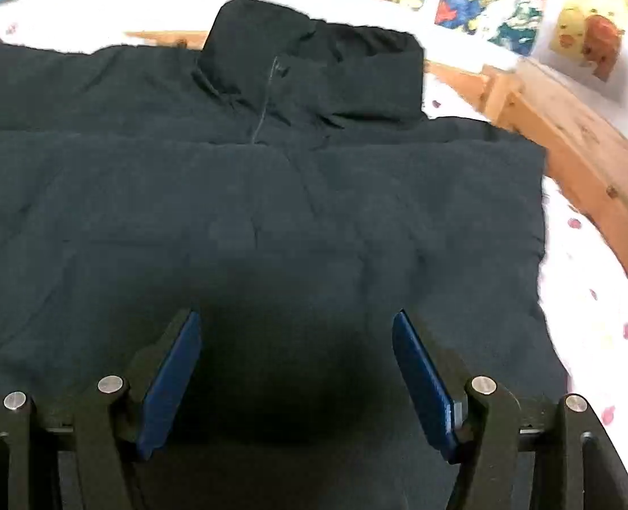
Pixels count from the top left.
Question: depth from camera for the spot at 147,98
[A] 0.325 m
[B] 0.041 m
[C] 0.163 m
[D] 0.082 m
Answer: A

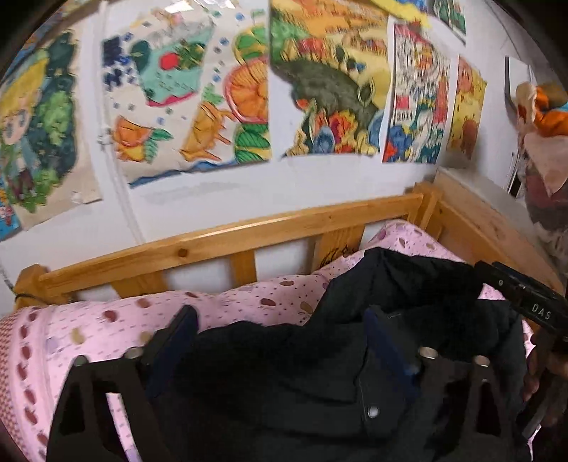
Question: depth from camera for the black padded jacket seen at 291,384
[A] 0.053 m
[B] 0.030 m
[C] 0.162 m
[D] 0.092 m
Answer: C

